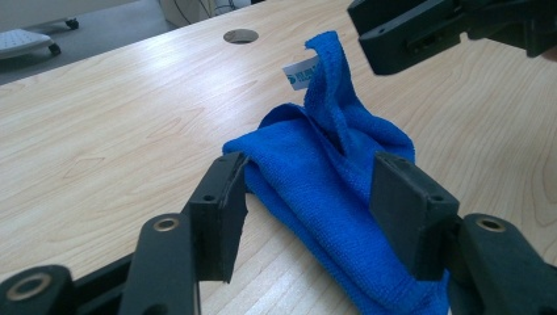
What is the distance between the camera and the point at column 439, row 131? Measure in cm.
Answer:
It's roughly 26.5 cm from the lens.
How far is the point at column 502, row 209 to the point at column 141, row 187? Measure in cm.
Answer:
Just about 27.0 cm.
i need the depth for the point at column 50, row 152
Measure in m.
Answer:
Roughly 0.239 m.
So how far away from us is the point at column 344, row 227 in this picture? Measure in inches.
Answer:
Looks like 6.1 in.
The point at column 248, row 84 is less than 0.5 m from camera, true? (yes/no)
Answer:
Yes
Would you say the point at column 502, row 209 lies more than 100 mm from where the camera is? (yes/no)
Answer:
Yes
